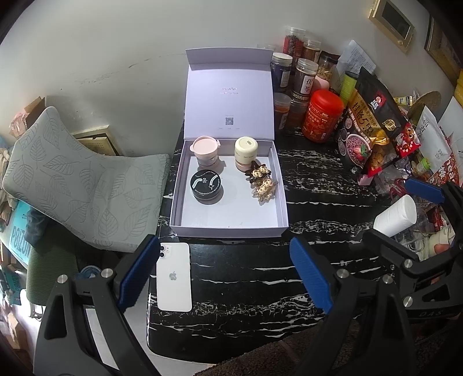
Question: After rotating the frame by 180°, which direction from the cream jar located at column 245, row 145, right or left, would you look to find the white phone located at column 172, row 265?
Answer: Right

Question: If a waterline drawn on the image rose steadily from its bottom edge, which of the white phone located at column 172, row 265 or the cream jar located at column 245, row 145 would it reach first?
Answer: The white phone

